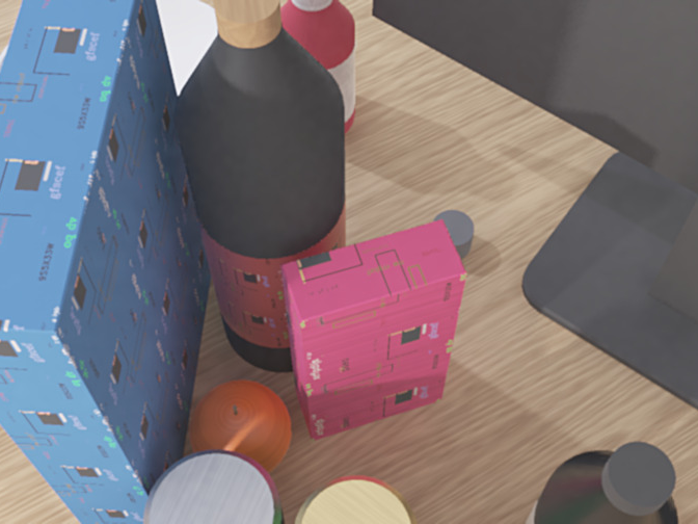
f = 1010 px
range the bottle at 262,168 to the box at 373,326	11.5 cm
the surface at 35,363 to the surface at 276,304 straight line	21.3 cm
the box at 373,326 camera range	55.7 cm
